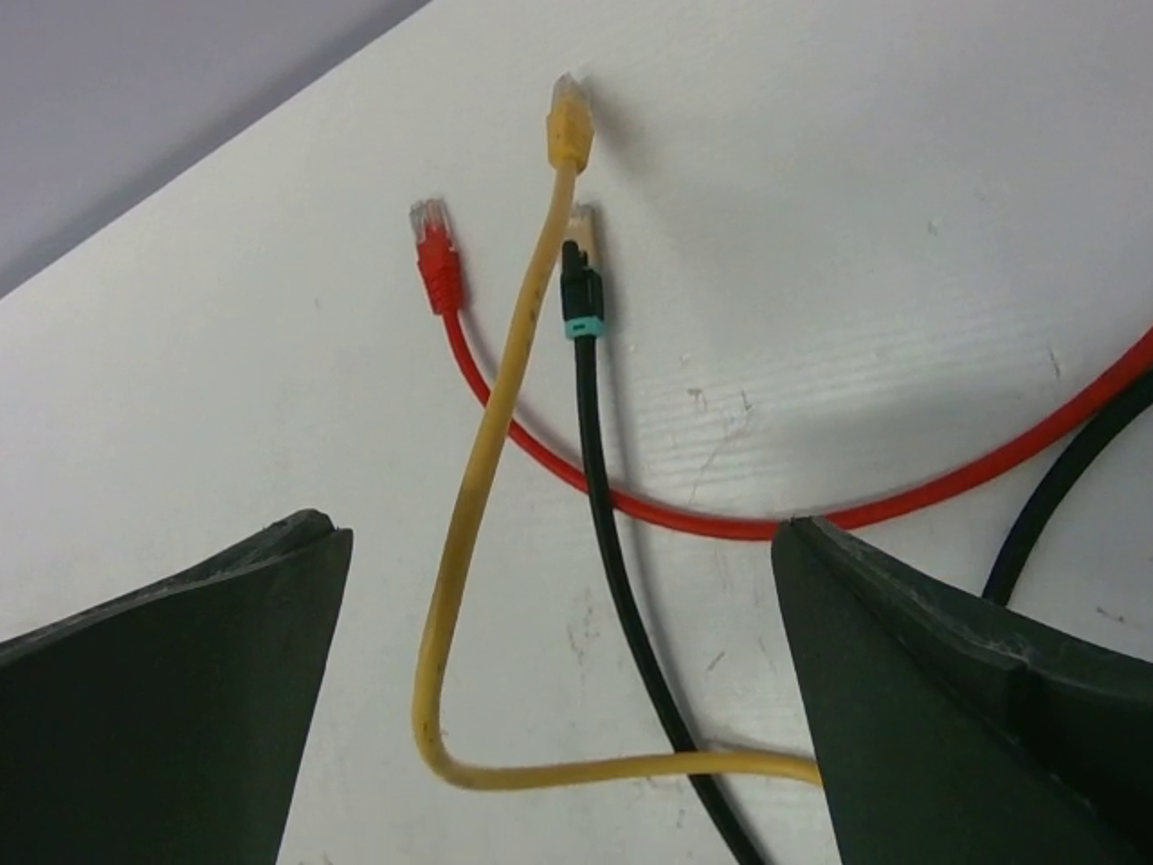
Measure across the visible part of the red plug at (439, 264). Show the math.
Actual size ≈ 4.5 cm
Opposite edges: (423, 200), (451, 312)
Apparent size = √((451 − 423)² + (312 − 200)²) = 115 px
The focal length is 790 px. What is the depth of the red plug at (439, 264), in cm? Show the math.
Depth = focal length × actual size ÷ apparent size = 790 × 4.5 ÷ 115 = 30.9 cm
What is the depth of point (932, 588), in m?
0.102
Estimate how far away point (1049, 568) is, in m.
0.191
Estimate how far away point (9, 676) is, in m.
0.069
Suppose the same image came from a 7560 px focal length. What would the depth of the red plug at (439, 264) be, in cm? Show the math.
Depth = focal length × actual size ÷ apparent size = 7560 × 4.5 ÷ 115 = 295.8 cm
